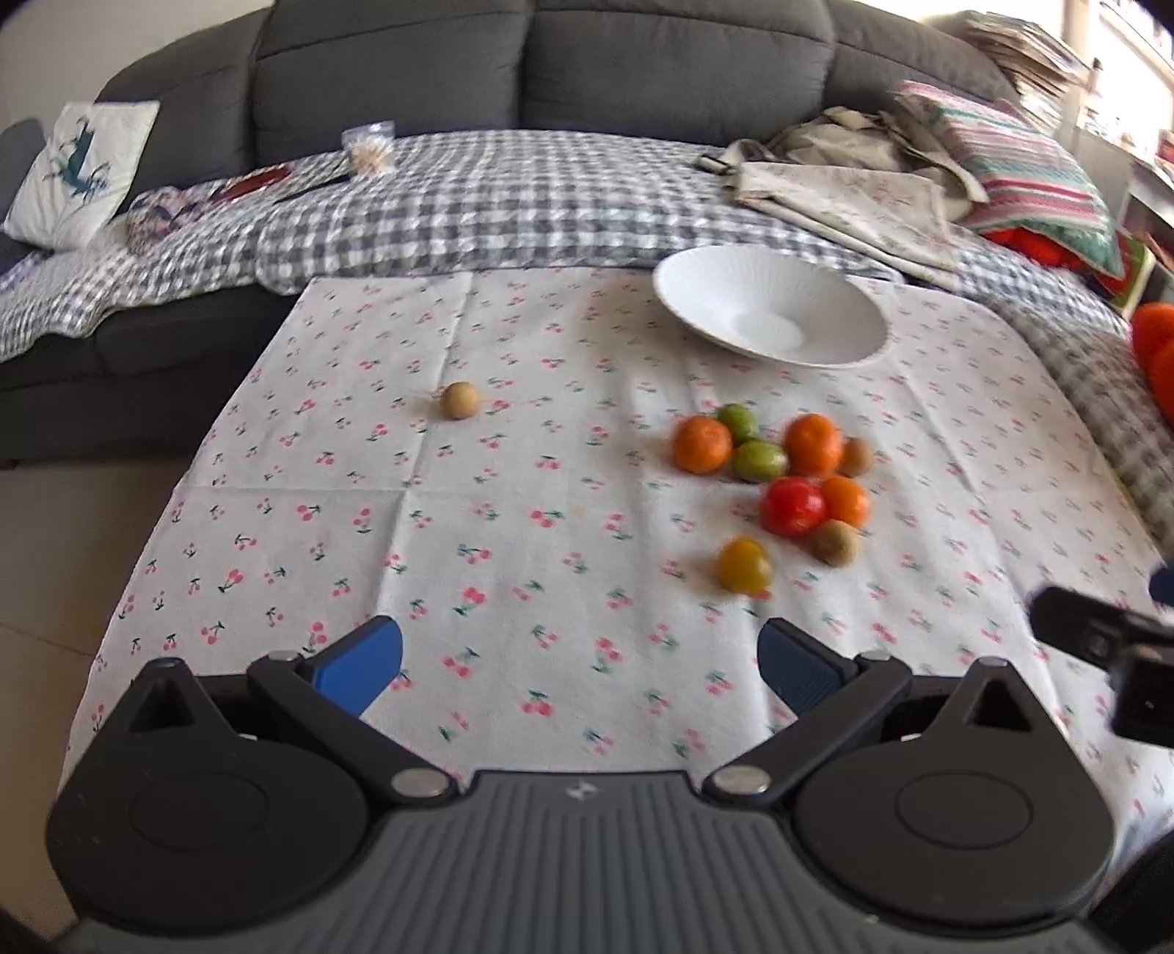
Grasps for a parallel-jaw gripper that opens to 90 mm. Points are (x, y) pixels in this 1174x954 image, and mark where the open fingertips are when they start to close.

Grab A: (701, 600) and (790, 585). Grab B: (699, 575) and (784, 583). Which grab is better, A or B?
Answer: B

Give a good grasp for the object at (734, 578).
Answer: [[699, 555], [786, 592]]

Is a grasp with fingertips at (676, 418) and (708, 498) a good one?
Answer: Yes

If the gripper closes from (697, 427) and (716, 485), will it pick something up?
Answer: Yes

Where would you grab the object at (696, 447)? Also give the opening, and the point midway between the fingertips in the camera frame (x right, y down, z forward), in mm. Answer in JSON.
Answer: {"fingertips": [[657, 459], [734, 445]], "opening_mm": 56, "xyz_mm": [77, -25, 346]}

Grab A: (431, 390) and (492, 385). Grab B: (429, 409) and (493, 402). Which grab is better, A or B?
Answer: B

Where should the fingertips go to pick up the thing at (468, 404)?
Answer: [[414, 411], [508, 398]]

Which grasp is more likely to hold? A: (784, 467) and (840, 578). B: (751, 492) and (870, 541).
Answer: B

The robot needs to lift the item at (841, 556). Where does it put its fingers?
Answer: [[755, 484], [872, 563]]

